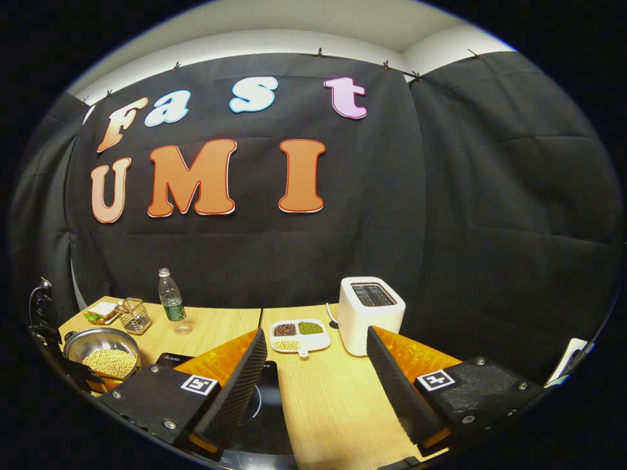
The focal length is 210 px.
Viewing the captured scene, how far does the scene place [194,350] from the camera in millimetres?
418

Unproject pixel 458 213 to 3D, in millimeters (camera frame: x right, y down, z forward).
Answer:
(599, -107, 711)

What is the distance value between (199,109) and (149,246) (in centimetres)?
67.8

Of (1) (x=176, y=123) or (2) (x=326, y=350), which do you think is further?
(1) (x=176, y=123)

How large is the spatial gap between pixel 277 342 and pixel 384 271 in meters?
0.56

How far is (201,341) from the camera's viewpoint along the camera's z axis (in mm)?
474

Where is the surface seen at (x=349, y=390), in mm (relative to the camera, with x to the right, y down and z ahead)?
(75, 359, 307)

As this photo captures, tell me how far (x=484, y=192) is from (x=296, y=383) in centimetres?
92.3

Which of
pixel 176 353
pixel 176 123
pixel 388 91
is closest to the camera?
pixel 176 353

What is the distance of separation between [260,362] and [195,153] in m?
0.82

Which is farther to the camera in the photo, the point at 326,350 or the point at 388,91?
the point at 388,91

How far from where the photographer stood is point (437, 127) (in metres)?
0.74

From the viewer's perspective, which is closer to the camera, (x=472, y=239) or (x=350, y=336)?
(x=350, y=336)

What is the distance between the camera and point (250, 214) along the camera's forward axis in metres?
0.72

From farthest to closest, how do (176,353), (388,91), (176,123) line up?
1. (388,91)
2. (176,123)
3. (176,353)

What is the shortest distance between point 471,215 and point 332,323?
701 millimetres

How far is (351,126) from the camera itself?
75.7 centimetres

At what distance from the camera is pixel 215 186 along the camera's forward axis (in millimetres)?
678

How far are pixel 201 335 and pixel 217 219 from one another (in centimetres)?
45.7

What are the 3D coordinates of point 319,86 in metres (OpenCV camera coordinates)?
(0.026, -0.760, 0.712)

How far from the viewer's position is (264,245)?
0.74m

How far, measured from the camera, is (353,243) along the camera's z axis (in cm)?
81.1

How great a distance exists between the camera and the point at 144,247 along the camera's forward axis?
2.122 ft
